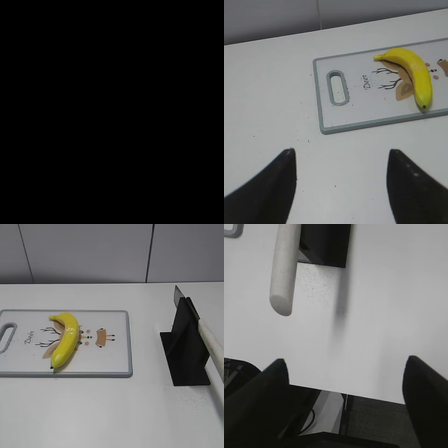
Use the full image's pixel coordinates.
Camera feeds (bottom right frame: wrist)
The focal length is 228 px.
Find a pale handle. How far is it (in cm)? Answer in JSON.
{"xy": [284, 268], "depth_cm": 19.5}
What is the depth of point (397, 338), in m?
0.339
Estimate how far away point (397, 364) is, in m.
0.340
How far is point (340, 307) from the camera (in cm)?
34.2
